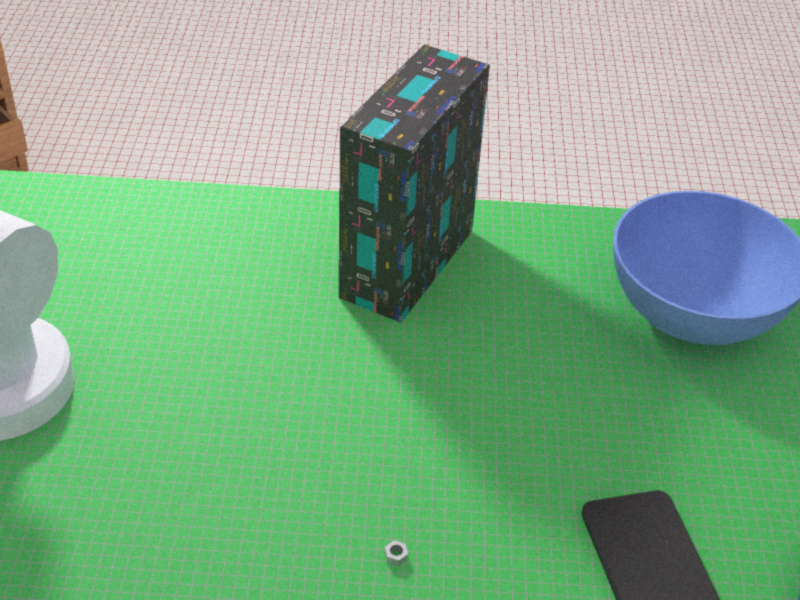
Operator: Pick the nearer of the box at [409, 180] and the bowl at [707, 266].
Robot: box
Operator: Measure the straight-line distance from the nut at [398, 548] to the bowl at [707, 266]. Use cm. Digits only.
Robot: 45.1
Operator: Now determine: point [13, 293] or point [431, 197], which is farther from the camera?
Robot: point [431, 197]
Operator: distance point [115, 525] and point [124, 133]
Use cm. Digits only.
Robot: 174.1
